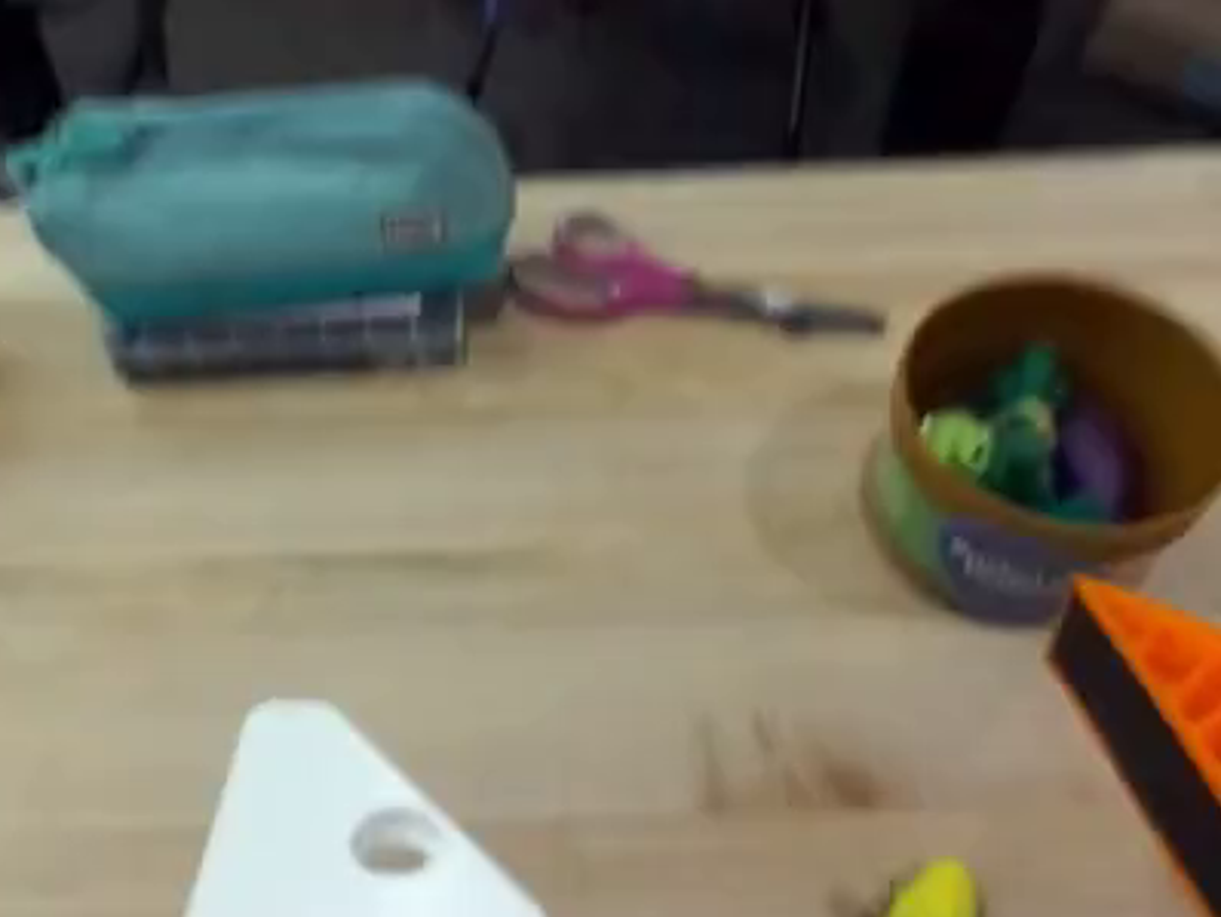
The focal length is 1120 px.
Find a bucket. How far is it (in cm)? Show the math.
Position in the image: (992, 553)
Edge pixels: (939, 593), (1146, 303)
Span in the image = √((1146 - 939)² + (593 - 303)²) = 356 px
Real span ≈ 15.2 cm
Distance from the camera = focal length × real span / span in the image = 1120 × 15.2 / 356 = 47.8 cm
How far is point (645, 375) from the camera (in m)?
0.595
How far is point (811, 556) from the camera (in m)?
0.532
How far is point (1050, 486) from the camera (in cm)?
50.0
